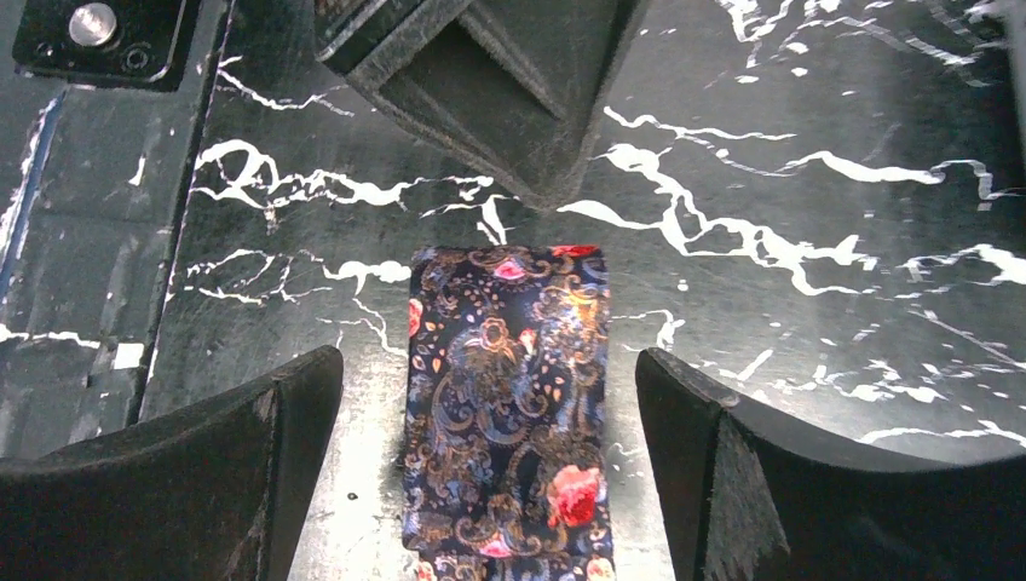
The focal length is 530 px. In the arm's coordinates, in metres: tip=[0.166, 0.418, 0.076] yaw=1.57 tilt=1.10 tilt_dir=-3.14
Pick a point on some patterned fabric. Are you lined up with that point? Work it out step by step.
Patterned fabric: pixel (503, 483)
Going straight down, the gripper lands at: (487, 360)
Error right in the picture ≈ 0.005 m
Error up in the picture ≈ -0.036 m
Picture right, in the arm's axes = (cos(yaw), sin(yaw)) = (cos(1.57), sin(1.57)) = (0.001, 1.000)
Picture up, in the arm's axes = (-sin(yaw), cos(yaw)) = (-1.000, 0.001)
Move = error right × picture right + error up × picture up = 0.005 × (0.001, 1.000) + (-0.036) × (-1.000, 0.001) = (0.036, 0.005) m
New position = tip + move = (0.166, 0.418) + (0.036, 0.005) = (0.202, 0.423) m
Distance to move = √(0.036² + 0.005²) = 0.036 m
Lined up (within 0.02 m)? 0.036 ≥ 0.02, so no
